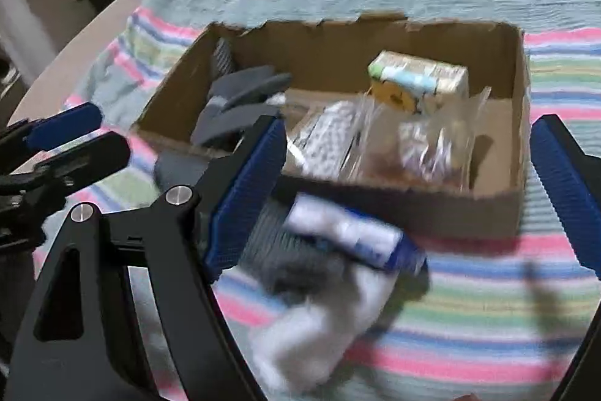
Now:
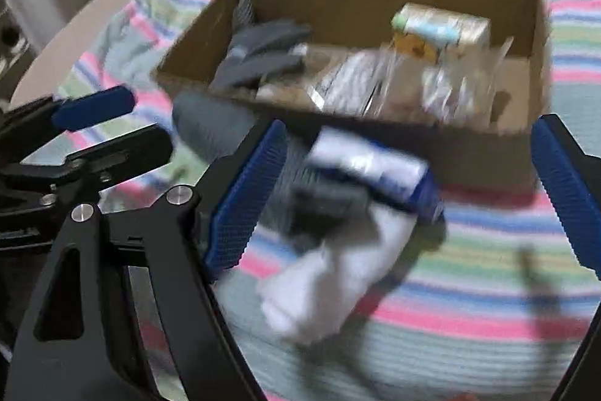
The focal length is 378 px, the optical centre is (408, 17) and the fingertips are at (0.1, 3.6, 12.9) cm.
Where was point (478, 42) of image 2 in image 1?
[456, 91]
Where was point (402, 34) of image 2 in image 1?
[379, 81]
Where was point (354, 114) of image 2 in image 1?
[330, 173]
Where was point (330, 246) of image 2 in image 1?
[315, 302]
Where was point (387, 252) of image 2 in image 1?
[370, 309]
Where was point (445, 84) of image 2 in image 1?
[422, 138]
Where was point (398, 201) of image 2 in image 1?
[375, 265]
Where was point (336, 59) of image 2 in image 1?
[315, 109]
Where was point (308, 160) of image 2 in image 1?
[286, 225]
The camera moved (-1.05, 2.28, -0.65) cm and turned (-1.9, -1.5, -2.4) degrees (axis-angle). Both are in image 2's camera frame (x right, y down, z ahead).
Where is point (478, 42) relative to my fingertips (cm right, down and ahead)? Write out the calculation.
In image 1: (456, 91)
Lens distortion: small
Without the rotation = (456, 91) rotated by (1.9, 1.5, 2.4) degrees = (463, 80)
Shift in y = 80 - 42 = 38 px
Pixels from centre = 80 - 17 = 63 px
Depth = (focal length * move down - pixels from centre * move ahead) / shift = (378 * 2.28 - 63 * (-0.65)) / 38 = (861.84 - (-40.95)) / 38 = 902.79 / 38 = 23.8 cm
Right of the camera = (x - centre x) * depth / focal length = (478 - 408) * 23.8 / 378 = 4.4 cm
Down from the camera = (y - centre y) * depth / focal length = (42 - 17) * 23.8 / 378 = 1.6 cm
From the fingertips = (right, down, depth) - fingertips = (4.4, 1.6, 23.8) - (0.1, 3.6, 12.9) = (4.3, -2.0, 10.9) cm
Would closing now pinch that exact spot? no
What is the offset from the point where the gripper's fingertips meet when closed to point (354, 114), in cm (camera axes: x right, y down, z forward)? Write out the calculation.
In image 1: (330, 173)
Lens distortion: too large to triangulate
Depth ≈ 16.9 cm
Right of the camera ≈ -2.5 cm
Down from the camera ≈ 4.5 cm
From the fingertips = (right, down, depth) - fingertips = (-2.5, 4.5, 16.9) - (0.1, 3.6, 12.9) = (-2.6, 0.9, 4.0) cm
Would closing now pinch that exact spot? no
